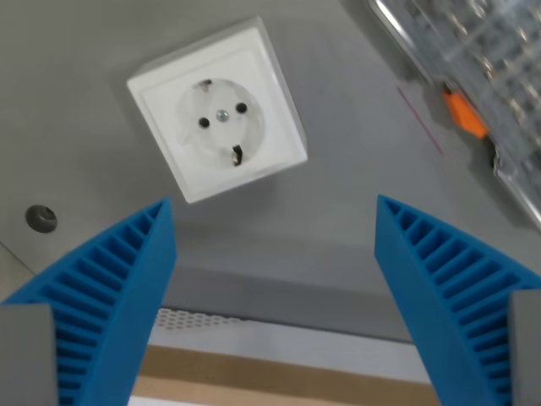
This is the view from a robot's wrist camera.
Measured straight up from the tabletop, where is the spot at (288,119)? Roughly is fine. About 5 cm
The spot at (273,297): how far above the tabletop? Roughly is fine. About 0 cm
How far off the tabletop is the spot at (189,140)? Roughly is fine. About 4 cm
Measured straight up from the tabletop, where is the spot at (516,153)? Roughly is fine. About 2 cm
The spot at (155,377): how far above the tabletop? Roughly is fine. About 6 cm
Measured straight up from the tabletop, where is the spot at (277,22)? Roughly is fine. About 0 cm
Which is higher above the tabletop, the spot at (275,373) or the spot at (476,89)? The spot at (275,373)
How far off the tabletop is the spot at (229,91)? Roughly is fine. About 3 cm
